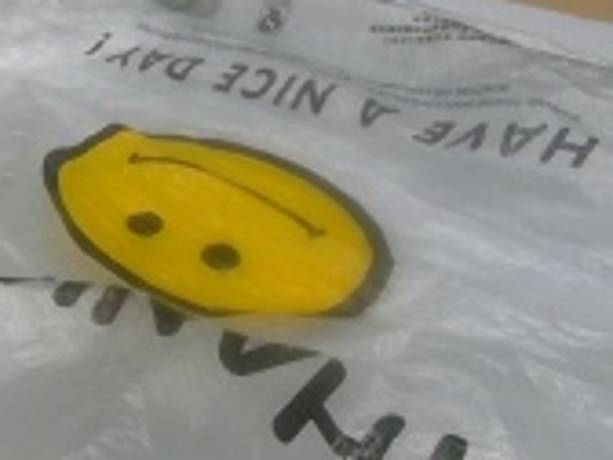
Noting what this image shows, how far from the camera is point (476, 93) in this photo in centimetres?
29.3

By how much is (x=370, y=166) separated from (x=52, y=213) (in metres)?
0.113

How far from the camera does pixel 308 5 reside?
351 millimetres

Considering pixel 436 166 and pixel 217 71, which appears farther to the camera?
pixel 217 71

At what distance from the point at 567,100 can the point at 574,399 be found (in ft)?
0.370

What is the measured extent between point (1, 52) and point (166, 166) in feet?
0.417

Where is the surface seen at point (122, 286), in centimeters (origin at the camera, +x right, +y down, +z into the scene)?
(-5.5, 1.7, 23.2)

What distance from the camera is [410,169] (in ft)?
0.948

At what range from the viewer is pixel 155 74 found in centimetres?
32.5

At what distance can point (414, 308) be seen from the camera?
0.772 feet

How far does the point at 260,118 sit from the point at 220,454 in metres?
0.149

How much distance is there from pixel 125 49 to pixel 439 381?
0.684 feet

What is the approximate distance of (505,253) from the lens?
0.845 ft

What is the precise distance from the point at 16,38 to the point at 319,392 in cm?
23.8

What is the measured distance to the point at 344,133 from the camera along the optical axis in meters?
0.302

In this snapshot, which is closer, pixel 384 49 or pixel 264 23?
pixel 384 49

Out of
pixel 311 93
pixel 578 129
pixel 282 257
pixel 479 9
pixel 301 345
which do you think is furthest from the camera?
pixel 479 9

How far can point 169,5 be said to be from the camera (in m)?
0.381

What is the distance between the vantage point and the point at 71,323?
0.209 m

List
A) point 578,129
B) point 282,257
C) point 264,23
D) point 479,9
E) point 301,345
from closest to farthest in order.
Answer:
1. point 301,345
2. point 282,257
3. point 578,129
4. point 264,23
5. point 479,9

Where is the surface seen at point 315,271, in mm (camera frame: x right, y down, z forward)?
(2, 12, 243)

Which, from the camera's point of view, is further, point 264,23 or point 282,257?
point 264,23

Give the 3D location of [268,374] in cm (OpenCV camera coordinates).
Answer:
(-1.1, 3.8, 21.1)
